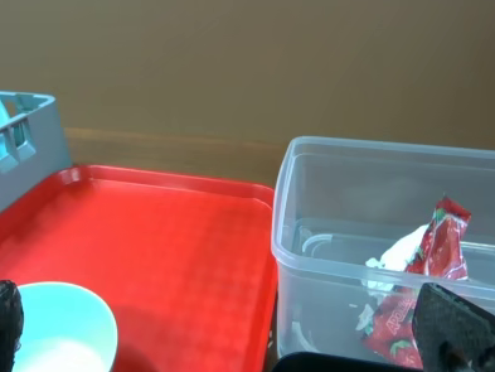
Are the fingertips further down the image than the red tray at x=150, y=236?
Yes.
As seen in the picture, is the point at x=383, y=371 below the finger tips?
Yes.
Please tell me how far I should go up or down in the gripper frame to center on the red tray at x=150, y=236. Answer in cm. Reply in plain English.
The TCP, moving up or down in the gripper frame to center on the red tray at x=150, y=236, needs to go 18.1 cm down.
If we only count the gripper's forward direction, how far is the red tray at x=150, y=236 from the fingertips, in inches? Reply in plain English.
Measured along the approach axis, the fingertips are short of the red tray at x=150, y=236 by 10.7 in.
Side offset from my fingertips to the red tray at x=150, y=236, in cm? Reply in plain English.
The horizontal offset in the image from the tool tip to the red tray at x=150, y=236 is 7.1 cm to the left.
